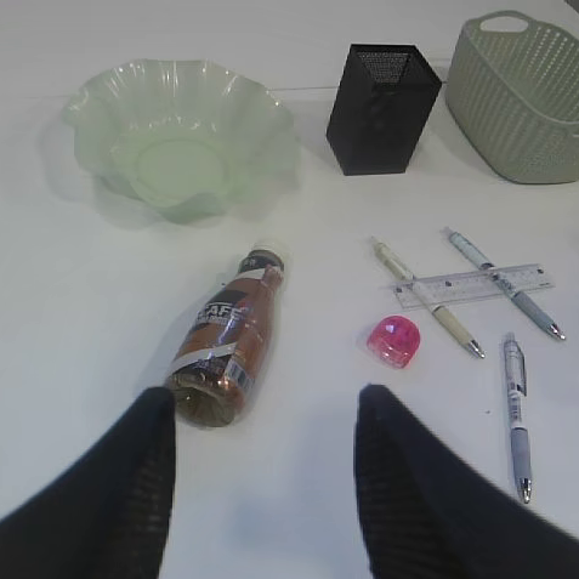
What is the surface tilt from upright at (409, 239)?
90°
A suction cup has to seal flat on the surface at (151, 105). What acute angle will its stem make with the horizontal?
31°
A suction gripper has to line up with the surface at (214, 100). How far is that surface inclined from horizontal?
57°
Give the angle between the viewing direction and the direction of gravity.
40°
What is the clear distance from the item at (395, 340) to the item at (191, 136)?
164 mm
